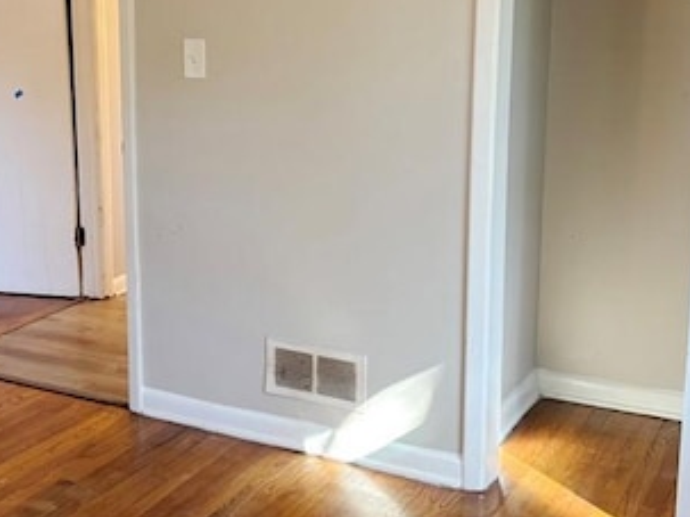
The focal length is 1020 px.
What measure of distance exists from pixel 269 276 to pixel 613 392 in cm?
129

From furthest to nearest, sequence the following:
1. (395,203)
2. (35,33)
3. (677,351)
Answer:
(35,33)
(677,351)
(395,203)

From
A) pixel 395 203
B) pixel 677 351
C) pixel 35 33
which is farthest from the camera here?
pixel 35 33

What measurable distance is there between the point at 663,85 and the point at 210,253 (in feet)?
5.05

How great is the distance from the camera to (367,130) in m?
2.89

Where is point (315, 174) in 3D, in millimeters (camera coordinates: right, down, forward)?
(-89, -250, 2997)

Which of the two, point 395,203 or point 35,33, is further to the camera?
point 35,33

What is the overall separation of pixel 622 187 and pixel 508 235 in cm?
49

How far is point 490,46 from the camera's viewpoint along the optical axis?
2.68m

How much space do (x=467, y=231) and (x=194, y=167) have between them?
902 mm

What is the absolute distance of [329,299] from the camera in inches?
121

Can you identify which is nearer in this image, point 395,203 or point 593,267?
point 395,203

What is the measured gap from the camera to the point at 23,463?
3117 mm

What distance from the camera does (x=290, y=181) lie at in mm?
3039

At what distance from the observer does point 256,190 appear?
310 cm

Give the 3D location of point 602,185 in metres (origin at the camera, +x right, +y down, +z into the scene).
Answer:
(0.85, -0.25, 3.45)

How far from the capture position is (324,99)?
292cm

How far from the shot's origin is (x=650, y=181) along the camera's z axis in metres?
3.37

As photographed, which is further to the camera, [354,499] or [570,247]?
[570,247]

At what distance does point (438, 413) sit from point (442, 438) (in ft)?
0.25

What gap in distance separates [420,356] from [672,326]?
0.97 metres

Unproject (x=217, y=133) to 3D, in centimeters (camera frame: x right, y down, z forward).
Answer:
(-40, -39, 311)

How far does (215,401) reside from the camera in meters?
3.35
